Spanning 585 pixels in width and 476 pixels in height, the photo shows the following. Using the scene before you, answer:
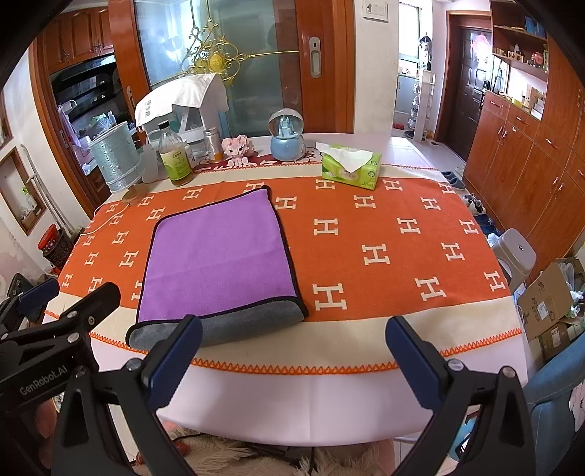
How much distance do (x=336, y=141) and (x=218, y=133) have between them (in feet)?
1.306

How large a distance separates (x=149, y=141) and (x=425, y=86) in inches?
121.71

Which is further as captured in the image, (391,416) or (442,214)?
(442,214)

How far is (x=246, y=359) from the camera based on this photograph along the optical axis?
27.8 cm

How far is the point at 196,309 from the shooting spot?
0.326 metres

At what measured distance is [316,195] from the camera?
19.56 inches

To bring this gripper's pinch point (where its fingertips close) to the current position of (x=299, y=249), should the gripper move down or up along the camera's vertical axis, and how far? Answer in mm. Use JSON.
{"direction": "up", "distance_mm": 41}

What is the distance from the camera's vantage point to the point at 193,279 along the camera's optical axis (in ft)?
1.195

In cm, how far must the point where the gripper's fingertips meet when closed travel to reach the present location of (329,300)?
21.1

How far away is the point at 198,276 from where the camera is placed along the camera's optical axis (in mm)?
368

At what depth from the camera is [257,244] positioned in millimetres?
405

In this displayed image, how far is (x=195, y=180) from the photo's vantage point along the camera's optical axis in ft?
1.951

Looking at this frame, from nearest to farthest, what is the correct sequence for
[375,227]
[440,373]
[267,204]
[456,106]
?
[440,373], [375,227], [267,204], [456,106]

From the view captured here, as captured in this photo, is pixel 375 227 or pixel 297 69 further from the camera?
pixel 297 69

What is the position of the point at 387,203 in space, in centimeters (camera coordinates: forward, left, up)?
(46.8, -21.4, 11.0)

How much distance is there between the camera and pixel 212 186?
0.559 metres

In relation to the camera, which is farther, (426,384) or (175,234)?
(175,234)

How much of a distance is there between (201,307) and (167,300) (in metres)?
0.073

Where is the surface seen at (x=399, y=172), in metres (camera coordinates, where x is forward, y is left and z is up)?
(0.551, -0.298, 0.222)

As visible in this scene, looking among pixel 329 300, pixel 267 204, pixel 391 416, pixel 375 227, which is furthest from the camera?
pixel 267 204

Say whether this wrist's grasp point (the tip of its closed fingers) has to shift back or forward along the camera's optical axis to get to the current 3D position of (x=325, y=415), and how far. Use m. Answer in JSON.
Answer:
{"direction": "forward", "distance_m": 0.095}

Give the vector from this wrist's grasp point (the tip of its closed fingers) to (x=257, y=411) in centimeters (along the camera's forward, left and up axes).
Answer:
(10.3, 4.8, -16.8)

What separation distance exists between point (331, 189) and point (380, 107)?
487 millimetres

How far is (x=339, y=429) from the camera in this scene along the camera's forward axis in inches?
8.27

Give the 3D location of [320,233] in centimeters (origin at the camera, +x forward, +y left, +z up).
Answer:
(42.0, -5.0, 3.5)

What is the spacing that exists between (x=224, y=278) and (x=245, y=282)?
1.56 inches

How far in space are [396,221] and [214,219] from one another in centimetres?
38.7
